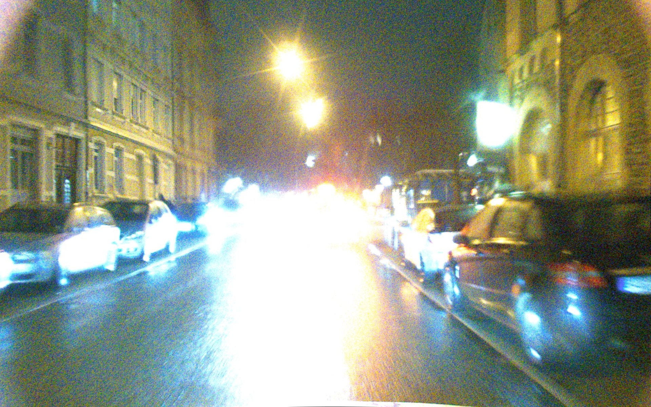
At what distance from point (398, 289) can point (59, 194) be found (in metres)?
14.5

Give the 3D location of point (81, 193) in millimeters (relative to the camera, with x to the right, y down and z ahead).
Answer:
(-9744, -267, 21396)

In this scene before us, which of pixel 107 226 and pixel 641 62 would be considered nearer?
pixel 641 62

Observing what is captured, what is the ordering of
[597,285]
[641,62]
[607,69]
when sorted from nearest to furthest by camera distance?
[597,285] < [641,62] < [607,69]

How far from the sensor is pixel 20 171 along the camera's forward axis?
17201mm

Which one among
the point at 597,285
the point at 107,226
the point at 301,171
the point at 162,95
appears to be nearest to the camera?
the point at 597,285

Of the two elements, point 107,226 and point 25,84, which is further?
point 25,84

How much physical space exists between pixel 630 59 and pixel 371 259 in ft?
24.5

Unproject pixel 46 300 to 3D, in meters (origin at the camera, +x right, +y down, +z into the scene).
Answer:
(-4.55, 1.53, 8.77)

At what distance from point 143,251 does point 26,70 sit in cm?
770

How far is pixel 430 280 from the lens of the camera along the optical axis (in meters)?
9.82

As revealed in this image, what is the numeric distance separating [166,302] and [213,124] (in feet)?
136

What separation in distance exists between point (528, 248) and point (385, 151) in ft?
137

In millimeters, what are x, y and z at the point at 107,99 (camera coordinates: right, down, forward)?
(-9753, -4198, 23881)

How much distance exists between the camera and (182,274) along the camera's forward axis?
11516mm

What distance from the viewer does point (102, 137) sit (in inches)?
921

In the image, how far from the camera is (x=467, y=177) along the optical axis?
33.4 metres

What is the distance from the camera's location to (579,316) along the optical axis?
4.59 m

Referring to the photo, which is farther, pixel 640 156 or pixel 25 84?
pixel 25 84

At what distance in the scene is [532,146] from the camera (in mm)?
15689

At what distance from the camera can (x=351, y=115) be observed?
62146mm

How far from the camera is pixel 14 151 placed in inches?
641

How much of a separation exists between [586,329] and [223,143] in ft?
166
